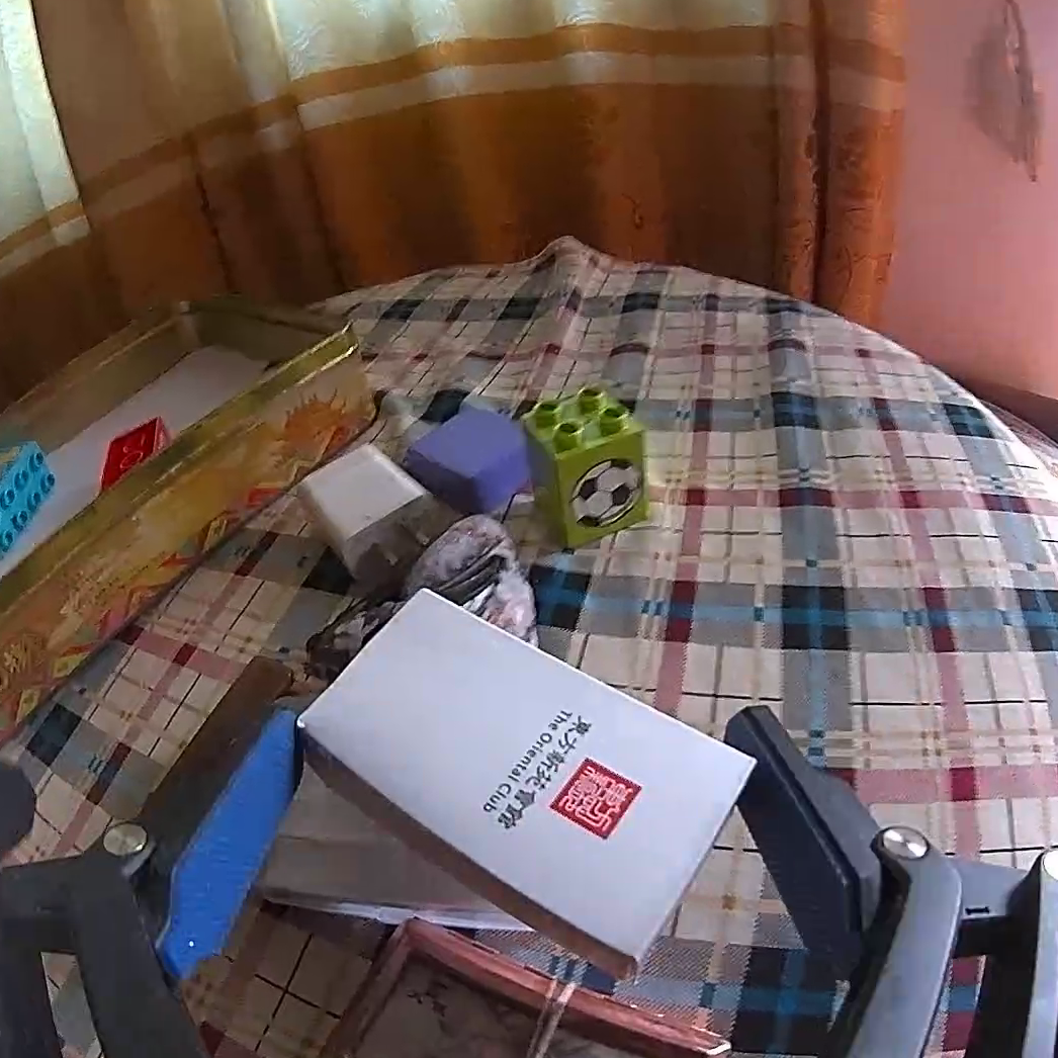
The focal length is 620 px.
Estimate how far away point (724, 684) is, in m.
0.160
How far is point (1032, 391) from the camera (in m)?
0.647
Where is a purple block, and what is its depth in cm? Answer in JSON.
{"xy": [472, 461], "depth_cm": 22.6}
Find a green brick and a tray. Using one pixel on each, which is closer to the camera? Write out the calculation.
Green brick: at (585, 443), depth ≈ 19.1 cm
Tray: at (276, 392), depth ≈ 24.3 cm
Comparison: 19.1 < 24.3
Answer: green brick
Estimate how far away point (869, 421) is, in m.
0.224
